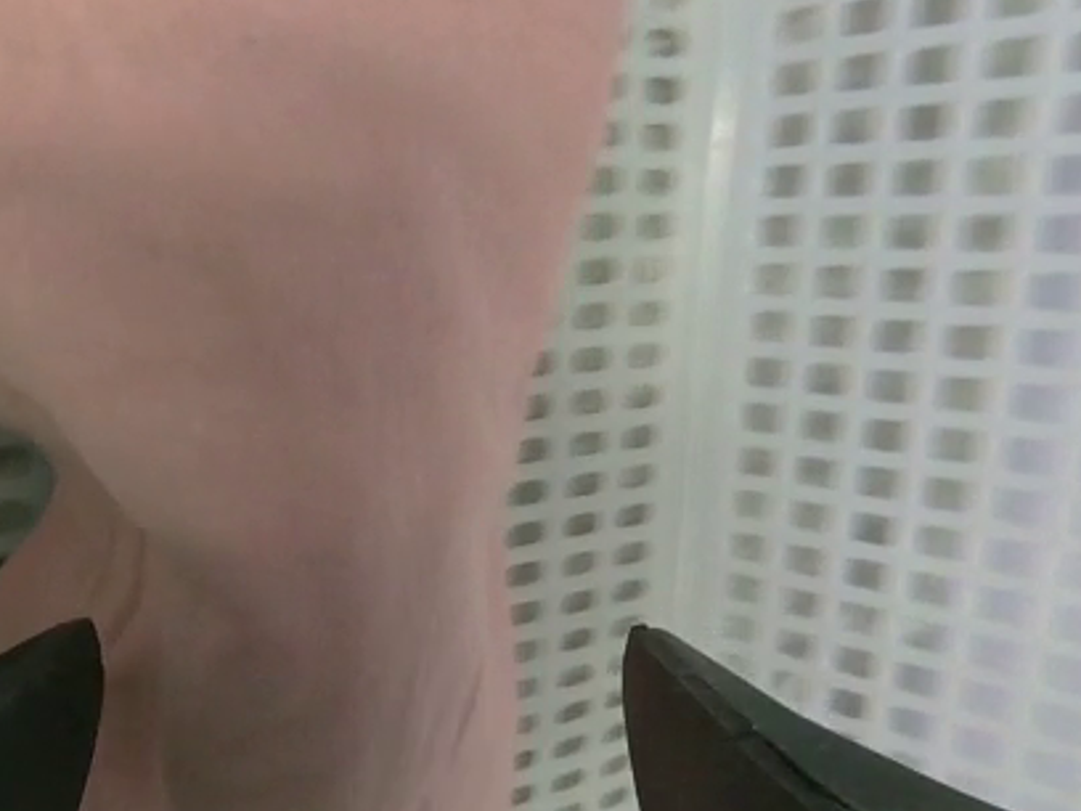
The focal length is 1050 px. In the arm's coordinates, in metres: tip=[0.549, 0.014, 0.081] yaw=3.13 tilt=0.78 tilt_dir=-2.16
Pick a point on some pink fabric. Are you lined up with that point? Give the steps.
Pink fabric: at (205, 176)
Going straight down, the gripper lands at: (357, 651)
Offset right in the image ≈ -0.023 m
Offset up in the image ≈ 0.064 m
Image right, in the arm's axes = (cos(yaw), sin(yaw)) = (cos(3.13), sin(3.13)) = (-1.000, 0.012)
Image up, in the arm's axes = (-sin(yaw), cos(yaw)) = (-0.012, -1.000)
Move = offset right × image right + offset up × image up = -0.023 × (-1.000, 0.012) + 0.064 × (-0.012, -1.000) = (0.022, -0.064) m
Target = tip + move = (0.549, 0.014) + (0.022, -0.064) = (0.571, -0.050) m
Length of the move = √(0.022² + (-0.064)²) = 0.068 m
Lined up (within 0.02 m)? 0.068 ≥ 0.02, so no
